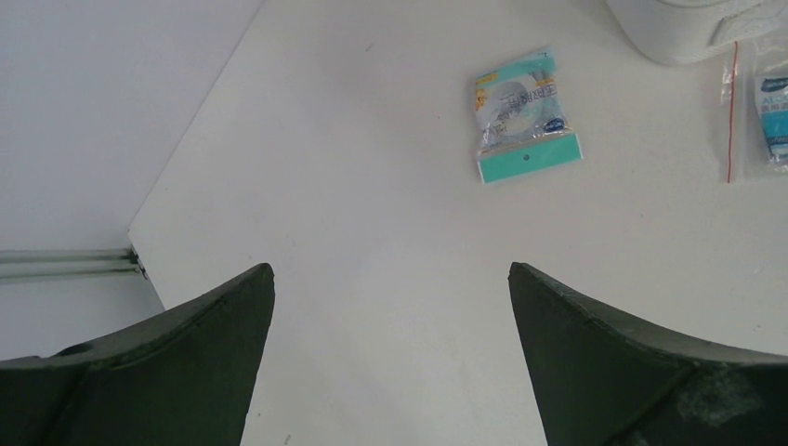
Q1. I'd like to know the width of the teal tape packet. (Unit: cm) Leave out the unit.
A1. 6.3

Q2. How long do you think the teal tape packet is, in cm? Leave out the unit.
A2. 9.0

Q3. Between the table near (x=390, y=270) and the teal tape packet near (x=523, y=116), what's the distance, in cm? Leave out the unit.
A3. 18.0

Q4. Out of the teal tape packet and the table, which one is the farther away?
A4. table

